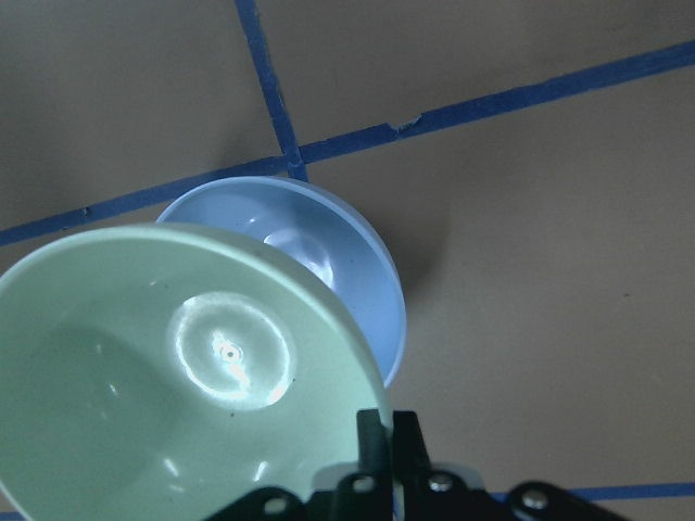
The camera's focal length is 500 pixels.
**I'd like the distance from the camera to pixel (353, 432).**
17.6 centimetres

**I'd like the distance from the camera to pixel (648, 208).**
23.7 centimetres

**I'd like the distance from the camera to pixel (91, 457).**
17.7 centimetres

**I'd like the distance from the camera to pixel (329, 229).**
26.2 centimetres

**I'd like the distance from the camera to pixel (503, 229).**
25.5 centimetres

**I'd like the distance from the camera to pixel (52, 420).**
17.1 centimetres

